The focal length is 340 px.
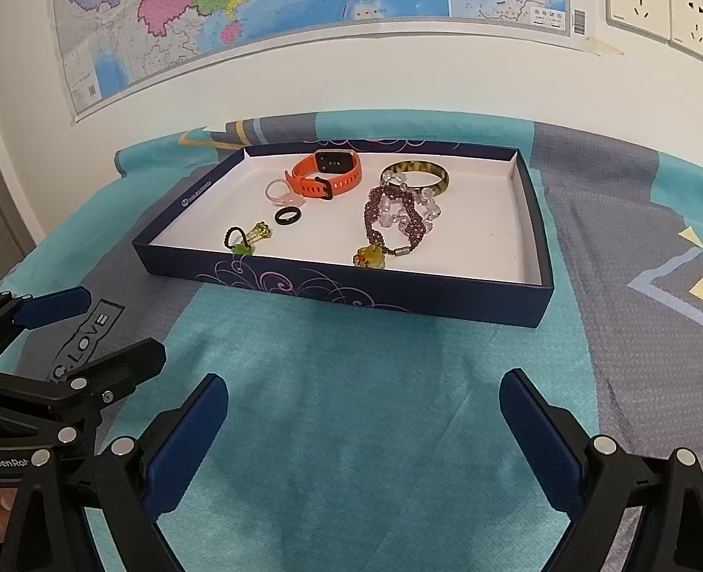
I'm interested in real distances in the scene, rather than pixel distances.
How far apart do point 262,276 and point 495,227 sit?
0.553 feet

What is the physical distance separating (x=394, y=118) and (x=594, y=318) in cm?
29.3

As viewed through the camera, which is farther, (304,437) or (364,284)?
(364,284)

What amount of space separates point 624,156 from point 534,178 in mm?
140

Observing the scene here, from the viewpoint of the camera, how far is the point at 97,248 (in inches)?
11.88

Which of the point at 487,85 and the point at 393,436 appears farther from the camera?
the point at 487,85

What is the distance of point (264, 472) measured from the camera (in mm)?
129

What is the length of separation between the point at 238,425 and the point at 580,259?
238 mm

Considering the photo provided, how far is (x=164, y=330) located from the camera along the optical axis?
0.657 feet

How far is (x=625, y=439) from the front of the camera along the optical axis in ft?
0.348

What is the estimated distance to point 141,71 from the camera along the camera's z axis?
39.3 cm

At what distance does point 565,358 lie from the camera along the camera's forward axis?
0.147 m

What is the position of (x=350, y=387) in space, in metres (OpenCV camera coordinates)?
(-0.001, 0.049, 0.158)

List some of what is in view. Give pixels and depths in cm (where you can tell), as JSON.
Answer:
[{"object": "dark blue tray", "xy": [359, 290], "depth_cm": 18.4}, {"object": "orange smartwatch", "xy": [328, 171]}, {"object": "black ring", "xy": [288, 216]}, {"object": "purple beaded bracelet", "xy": [392, 223]}, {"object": "yellow pendant", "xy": [370, 256], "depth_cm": 20.8}, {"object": "mottled bangle", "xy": [415, 175]}]

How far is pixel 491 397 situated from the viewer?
142 mm

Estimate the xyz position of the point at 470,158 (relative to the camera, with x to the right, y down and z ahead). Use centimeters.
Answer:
(11.1, -11.9, 28.4)

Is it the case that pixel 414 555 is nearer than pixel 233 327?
Yes

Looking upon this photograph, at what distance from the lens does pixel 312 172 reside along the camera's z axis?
1.068ft
